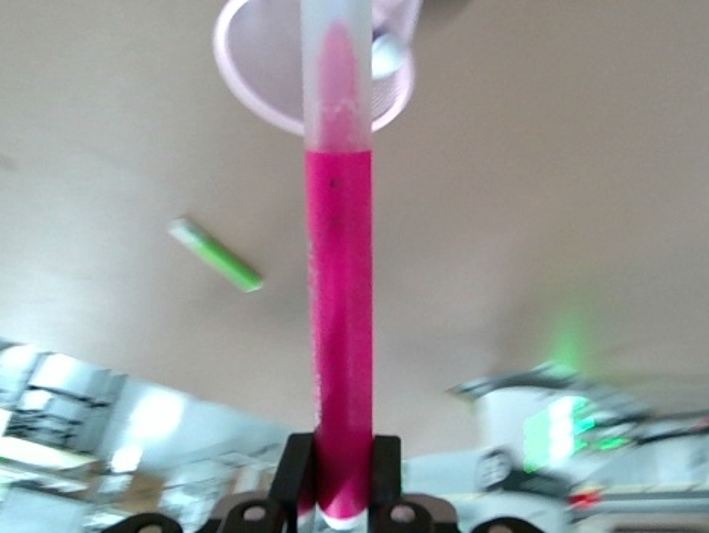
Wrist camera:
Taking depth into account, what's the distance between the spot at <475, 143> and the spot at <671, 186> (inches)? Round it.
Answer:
approx. 6 inches
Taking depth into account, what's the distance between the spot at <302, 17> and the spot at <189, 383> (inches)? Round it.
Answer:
approx. 45 inches
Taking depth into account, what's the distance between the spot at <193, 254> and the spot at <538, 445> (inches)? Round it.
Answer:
approx. 20 inches
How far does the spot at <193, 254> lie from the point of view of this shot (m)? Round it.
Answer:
approx. 0.68 meters
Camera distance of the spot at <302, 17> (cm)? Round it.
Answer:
approx. 12 centimeters
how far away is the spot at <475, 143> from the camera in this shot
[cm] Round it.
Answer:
approx. 43 centimeters
